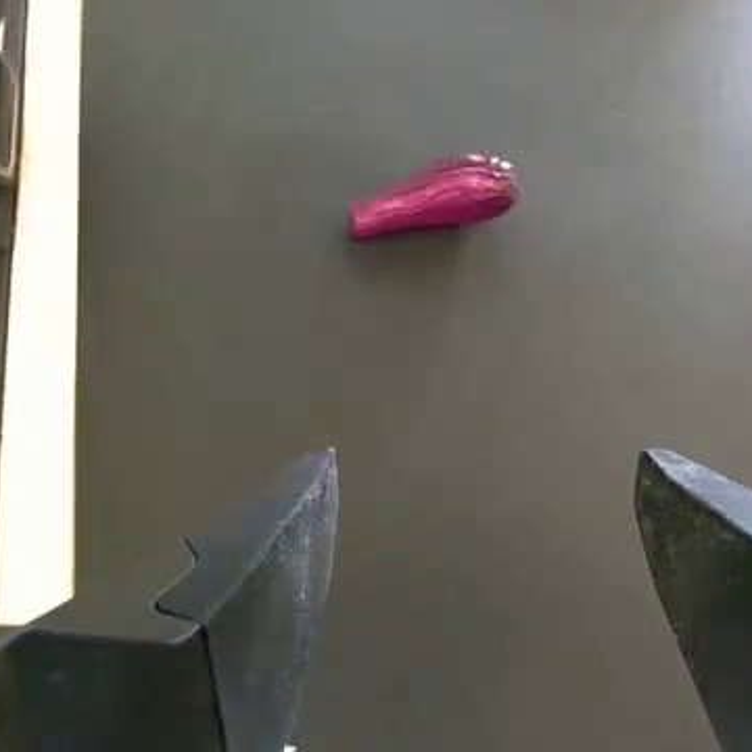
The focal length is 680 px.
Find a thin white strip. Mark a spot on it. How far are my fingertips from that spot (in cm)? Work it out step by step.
Where the fingertips would meet: pixel (509, 495), depth ≈ 10.9 cm
Thin white strip: pixel (36, 460), depth ≈ 22.2 cm
Ahead = object depth - fingertip depth = 22.2 - 10.9 = 11.3 cm
Right of the fingertips ≈ -14.4 cm
Down from the fingertips ≈ 0.8 cm
Straight-line distance = √(ahead² + right² + down²) = √(11.3² + (-14.4)² + 0.8²) = 18.3 cm
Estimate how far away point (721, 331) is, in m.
0.261
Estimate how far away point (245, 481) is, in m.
0.227
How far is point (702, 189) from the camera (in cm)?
27.9
